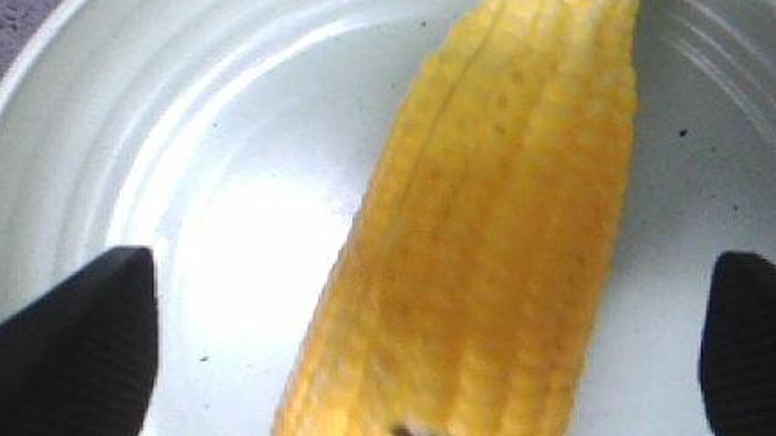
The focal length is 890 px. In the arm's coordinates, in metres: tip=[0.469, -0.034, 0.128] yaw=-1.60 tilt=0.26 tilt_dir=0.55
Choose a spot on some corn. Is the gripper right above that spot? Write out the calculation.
Corn: at (426, 411)
Spot straight below the gripper: (455, 277)
Gap right in the picture ≈ -0.003 m
Gap up in the picture ≈ -0.021 m
Picture right, in the arm's axes = (cos(yaw), sin(yaw)) = (cos(-1.60), sin(-1.60)) = (-0.029, -1.000)
Picture up, in the arm's axes = (-sin(yaw), cos(yaw)) = (1.000, -0.029)
Move = gap right × picture right + gap up × picture up = -0.003 × (-0.029, -1.000) + (-0.021) × (1.000, -0.029) = (-0.021, 0.004) m
Goal = tip + move = (0.469, -0.034) + (-0.021, 0.004) = (0.448, -0.030) m
Distance to move = √((-0.021)² + 0.004²) = 0.021 m
Lined up (within 0.02 m)? 0.021 ≥ 0.02, so no
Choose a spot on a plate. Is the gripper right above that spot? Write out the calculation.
Plate: at (199, 108)
Spot straight below the gripper: (455, 277)
Gap right in the picture ≈ -0.058 m
Gap up in the picture ≈ 0.016 m
Picture right, in the arm's axes = (cos(yaw), sin(yaw)) = (cos(-1.60), sin(-1.60)) = (-0.029, -1.000)
Picture up, in the arm's axes = (-sin(yaw), cos(yaw)) = (1.000, -0.029)
Move = gap right × picture right + gap up × picture up = -0.058 × (-0.029, -1.000) + 0.016 × (1.000, -0.029) = (0.018, 0.058) m
Goal = tip + move = (0.469, -0.034) + (0.018, 0.058) = (0.487, 0.024) m
Distance to move = √(0.018² + 0.058²) = 0.061 m
Lined up (within 0.02 m)? 0.061 ≥ 0.02, so no
